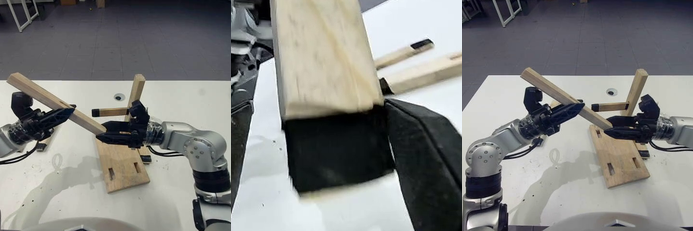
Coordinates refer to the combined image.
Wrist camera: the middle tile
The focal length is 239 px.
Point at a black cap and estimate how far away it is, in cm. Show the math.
Position in the image: (336, 148)
Edge pixels: (333, 115), (344, 186)
Size in the image = √((344 - 333)² + (186 - 115)²) = 72 px
Real size ≈ 2.8 cm
Distance = focal length · real size / size in the image = 239 · 2.8 / 72 = 9.3 cm
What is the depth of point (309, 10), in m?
0.116
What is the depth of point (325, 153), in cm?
9.7
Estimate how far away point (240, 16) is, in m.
0.299
